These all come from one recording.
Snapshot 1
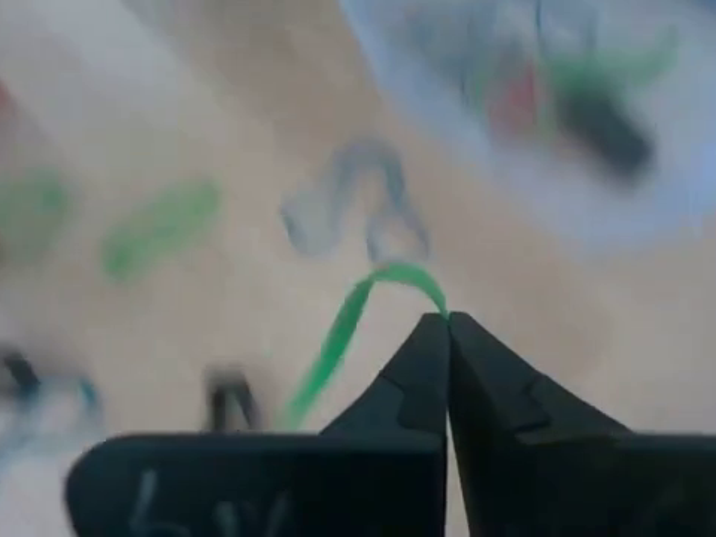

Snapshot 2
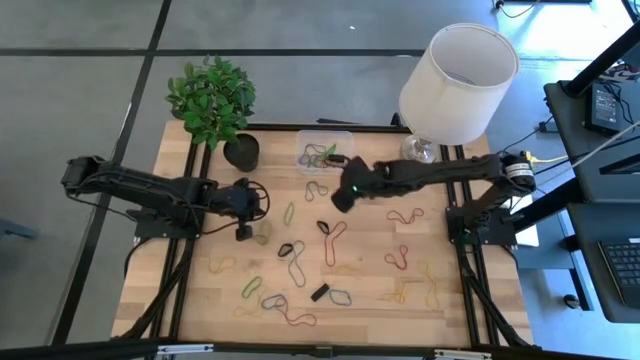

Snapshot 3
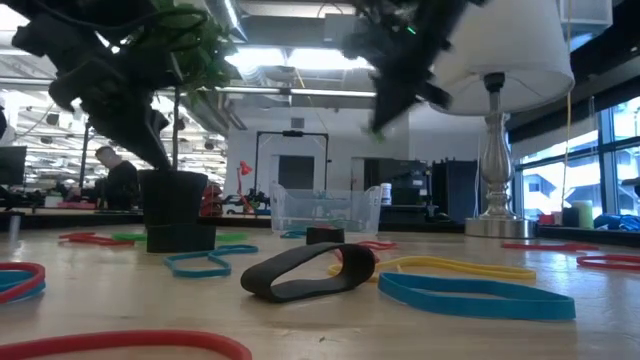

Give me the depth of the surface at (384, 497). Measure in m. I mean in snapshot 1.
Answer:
0.034 m
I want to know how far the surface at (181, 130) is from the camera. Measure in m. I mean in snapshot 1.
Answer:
0.310 m
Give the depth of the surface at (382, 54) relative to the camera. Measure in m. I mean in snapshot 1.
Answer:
0.302 m
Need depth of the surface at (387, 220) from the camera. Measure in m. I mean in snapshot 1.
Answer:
0.274 m
